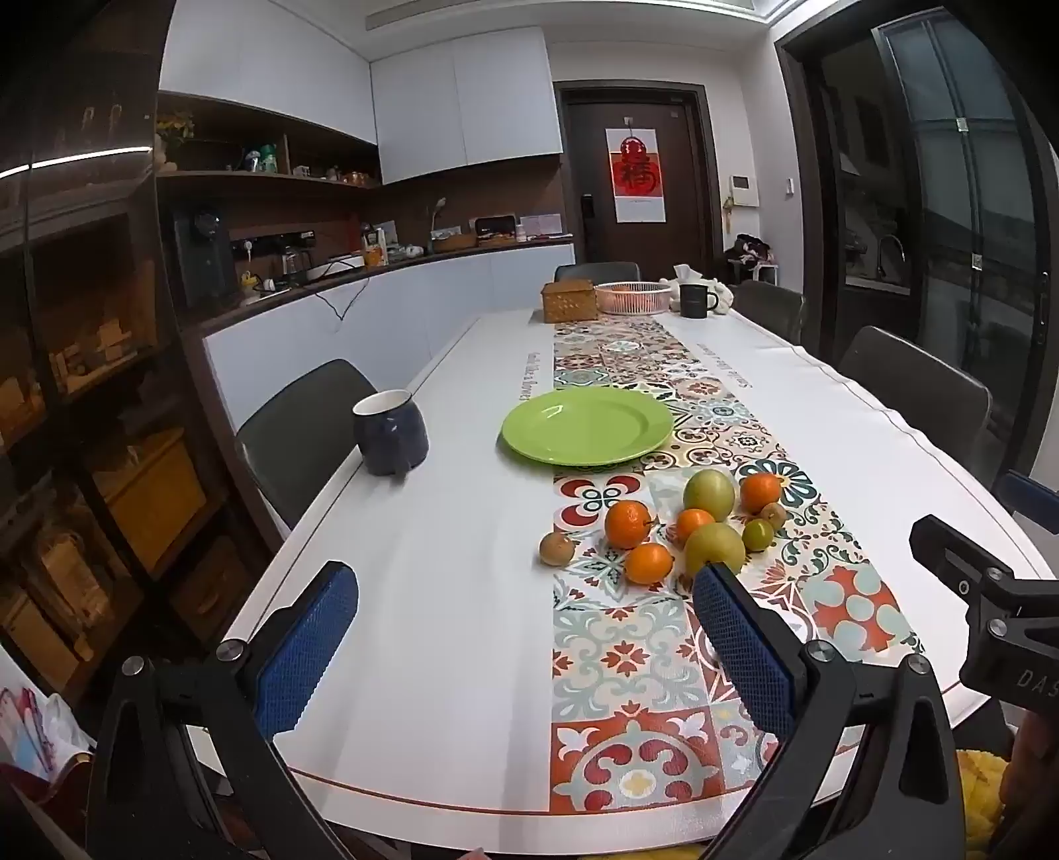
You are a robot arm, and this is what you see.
- Taking the smaller green fruit seen at (759, 536) as the fixed target, in which direction, right or left, must the black mug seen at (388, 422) travel within the frame?
= right
- Can you tell me if the black mug is too wide for a gripper that opens to 15 cm? (yes/no)
= No
- Horizontally in the image, is the green plate seen at (594, 425) on the left or the right of the black mug?
= right
- hey, in this photo is the wicker box seen at (568, 300) on the left or right side of the smaller green fruit seen at (759, 536)?
= left
- Suppose the white basket seen at (623, 297) doesn't move. Would the smaller green fruit seen at (759, 536) have to travel farther from the camera or closer to the camera to reach it?
= farther
- depth relative to the camera, the white basket seen at (623, 297) vs the black mug: farther or closer?
= farther
